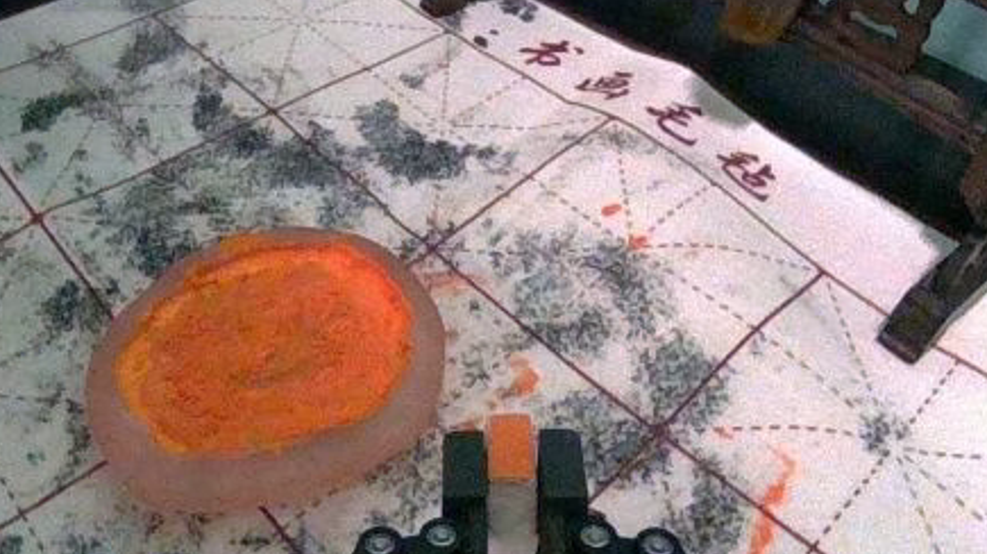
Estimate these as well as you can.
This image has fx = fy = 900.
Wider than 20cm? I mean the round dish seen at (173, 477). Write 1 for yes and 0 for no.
0
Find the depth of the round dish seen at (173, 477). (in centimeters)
Around 23.5cm.
